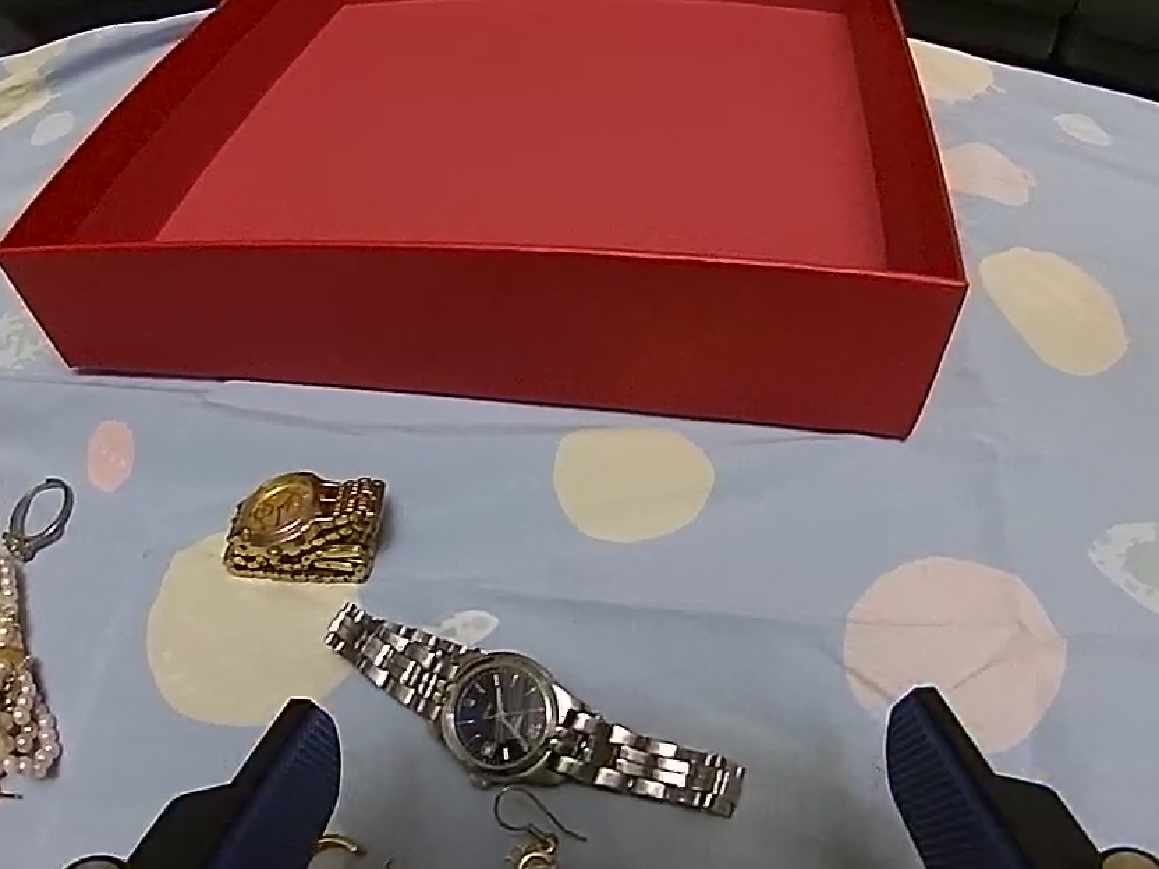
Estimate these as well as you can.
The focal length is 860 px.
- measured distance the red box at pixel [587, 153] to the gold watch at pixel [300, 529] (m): 0.161
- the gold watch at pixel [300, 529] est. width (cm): 2.4
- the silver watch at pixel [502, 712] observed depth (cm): 15.3
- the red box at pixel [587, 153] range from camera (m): 0.267
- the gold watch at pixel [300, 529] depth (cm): 17.1
